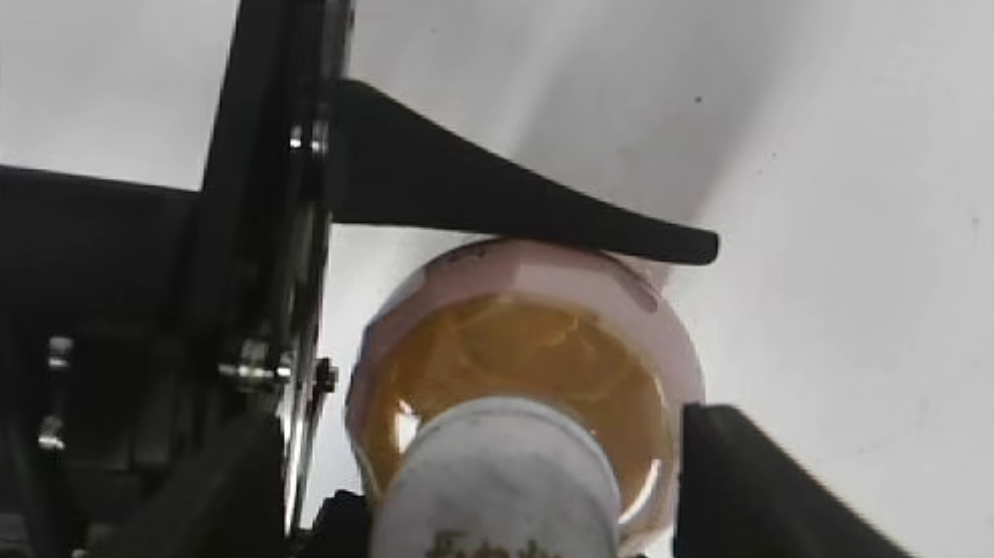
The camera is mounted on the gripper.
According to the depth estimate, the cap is 11.5 centimeters from the camera.
